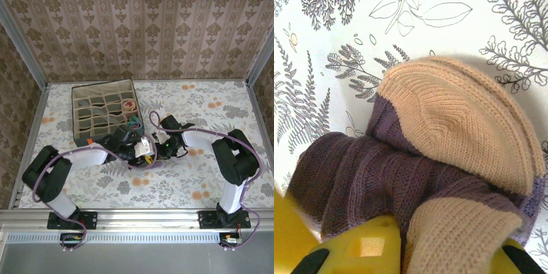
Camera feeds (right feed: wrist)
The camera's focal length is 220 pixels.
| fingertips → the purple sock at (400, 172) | 0.022 metres. |
